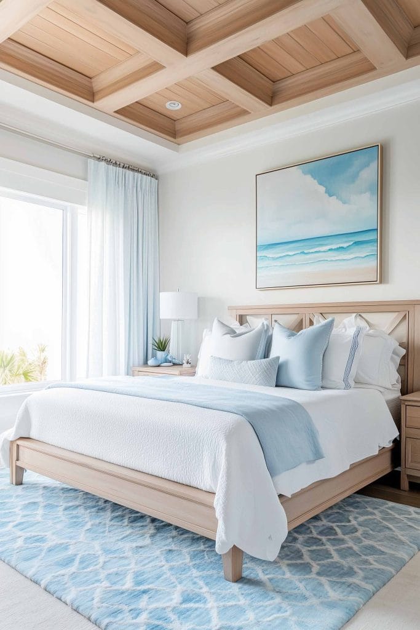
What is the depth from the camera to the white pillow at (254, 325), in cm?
453.1
